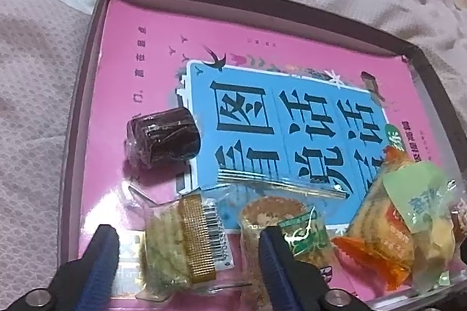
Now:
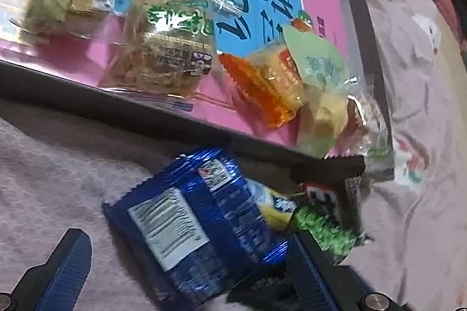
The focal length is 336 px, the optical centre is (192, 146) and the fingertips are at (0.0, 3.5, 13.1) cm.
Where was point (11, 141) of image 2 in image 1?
out of view
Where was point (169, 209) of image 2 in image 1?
out of view
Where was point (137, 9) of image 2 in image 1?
[249, 233]
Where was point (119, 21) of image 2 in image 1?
[233, 240]
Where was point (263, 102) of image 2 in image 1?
[378, 267]
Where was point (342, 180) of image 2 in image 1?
out of view
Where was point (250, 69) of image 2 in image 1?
[363, 245]
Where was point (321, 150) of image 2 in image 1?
[435, 278]
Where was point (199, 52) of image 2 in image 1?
[320, 268]
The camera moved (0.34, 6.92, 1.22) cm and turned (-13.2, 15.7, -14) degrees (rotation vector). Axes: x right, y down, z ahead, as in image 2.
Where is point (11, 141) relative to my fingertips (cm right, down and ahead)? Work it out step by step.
Same point in image 1: out of view, so can't triangulate
Depth ≈ 11.2 cm
Right of the camera ≈ -6.7 cm
Down from the camera ≈ -0.2 cm
From the fingertips = (right, down, depth) - fingertips = (-6.7, -0.2, 11.2) - (0.0, 3.5, 13.1) = (-6.7, -3.7, -1.9) cm
Would closing now pinch that exact spot? no
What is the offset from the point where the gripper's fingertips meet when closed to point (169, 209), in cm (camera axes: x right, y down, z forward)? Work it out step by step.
Same point in image 1: out of view, so can't triangulate
Depth ≈ 13.0 cm
Right of the camera = (x - centre x) · depth / focal length = (169 - 192) · 13.0 / 336 = -0.9 cm
Down from the camera = (y - centre y) · depth / focal length = (209 - 146) · 13.0 / 336 = 2.4 cm
From the fingertips = (right, down, depth) - fingertips = (-0.9, 2.4, 13.0) - (0.0, 3.5, 13.1) = (-0.9, -1.1, -0.1) cm
Would closing now pinch that exact spot? maybe
